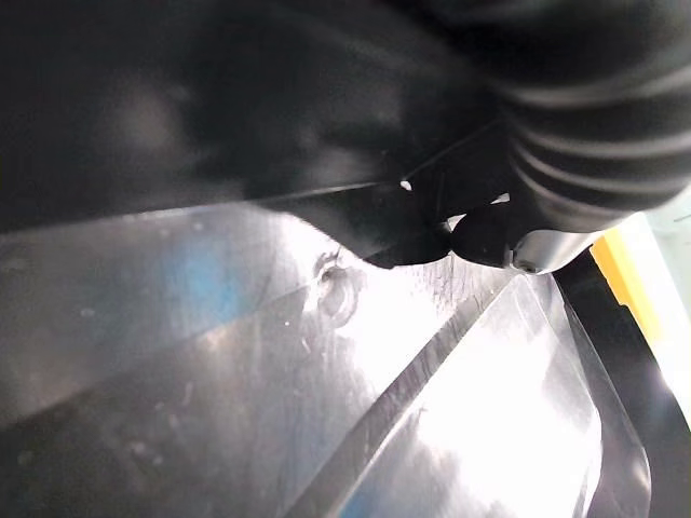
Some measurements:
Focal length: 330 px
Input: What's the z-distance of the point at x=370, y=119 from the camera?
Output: 0.068 m
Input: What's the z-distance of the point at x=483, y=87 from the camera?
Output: 0.070 m
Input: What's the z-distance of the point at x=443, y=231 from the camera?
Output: 0.123 m
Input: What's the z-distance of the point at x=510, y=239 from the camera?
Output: 0.090 m
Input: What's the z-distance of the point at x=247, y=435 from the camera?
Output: 0.064 m
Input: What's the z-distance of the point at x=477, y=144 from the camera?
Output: 0.094 m
